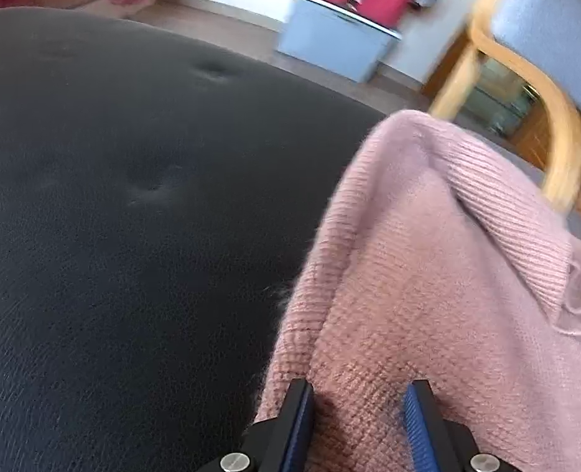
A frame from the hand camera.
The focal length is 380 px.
Prompt: Could you estimate how far the pink knit sweater @ (429, 302) is from the camera? Reply in plain English.
Response: The pink knit sweater @ (429, 302) is at a depth of 15.6cm.

Prompt: camera to the pale blue bin @ (336, 38) distance pls
Reply in plain English.
Response: The camera sees the pale blue bin @ (336, 38) at a depth of 177.5cm.

Prompt: whats closer to the camera pixel (537, 72) or pixel (507, 124)
Reply in plain English.
Response: Measured from the camera, the closer of pixel (537, 72) and pixel (507, 124) is pixel (537, 72).

Prompt: How far is pixel (507, 124) away from the pink knit sweater @ (429, 302)? Reply in plain English.
Response: As the crow flies, pixel (507, 124) to the pink knit sweater @ (429, 302) is 317.1cm.

Prompt: Can you tell me which is farther away, pixel (313, 73) or pixel (497, 234)? Reply in plain English.
Response: For pixel (313, 73) versus pixel (497, 234), the deeper object is pixel (313, 73).

Prompt: Compute the norm of the vector from pixel (384, 49) to the pale blue bin @ (336, 38). Reply in plain English.
Response: The actual distance between pixel (384, 49) and the pale blue bin @ (336, 38) is close to 26.0cm.

